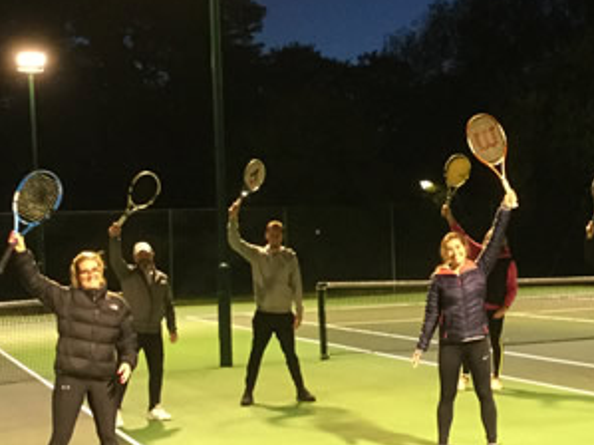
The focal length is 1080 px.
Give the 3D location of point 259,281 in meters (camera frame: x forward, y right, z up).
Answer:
(11.05, -0.38, -0.60)

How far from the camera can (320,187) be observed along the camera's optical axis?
41.7 metres

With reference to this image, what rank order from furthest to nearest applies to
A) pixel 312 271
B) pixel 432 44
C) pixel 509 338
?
pixel 432 44 > pixel 312 271 > pixel 509 338

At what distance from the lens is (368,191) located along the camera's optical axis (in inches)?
1699

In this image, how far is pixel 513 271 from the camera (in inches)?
441

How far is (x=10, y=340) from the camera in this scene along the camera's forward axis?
20.3 meters

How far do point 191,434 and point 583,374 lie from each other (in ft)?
17.1

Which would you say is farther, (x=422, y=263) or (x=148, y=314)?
(x=422, y=263)

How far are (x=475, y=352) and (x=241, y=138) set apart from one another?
121 ft

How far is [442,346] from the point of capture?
8141mm

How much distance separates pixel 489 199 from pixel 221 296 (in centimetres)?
2597

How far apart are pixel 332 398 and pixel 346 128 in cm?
3147

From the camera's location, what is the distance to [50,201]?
8.50m

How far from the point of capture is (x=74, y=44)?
4772 centimetres

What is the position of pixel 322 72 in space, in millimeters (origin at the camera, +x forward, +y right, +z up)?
(53427, 1290, 7373)

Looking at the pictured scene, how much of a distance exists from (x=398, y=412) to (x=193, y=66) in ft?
125

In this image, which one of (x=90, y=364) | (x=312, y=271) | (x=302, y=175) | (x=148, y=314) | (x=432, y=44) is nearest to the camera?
(x=90, y=364)

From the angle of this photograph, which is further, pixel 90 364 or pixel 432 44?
pixel 432 44

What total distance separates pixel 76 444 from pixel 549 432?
161 inches

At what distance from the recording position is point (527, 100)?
40.1 m

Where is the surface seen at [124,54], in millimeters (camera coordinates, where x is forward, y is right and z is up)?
(47854, -7447, 7272)

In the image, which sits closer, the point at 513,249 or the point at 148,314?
the point at 148,314

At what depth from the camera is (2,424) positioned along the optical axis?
426 inches
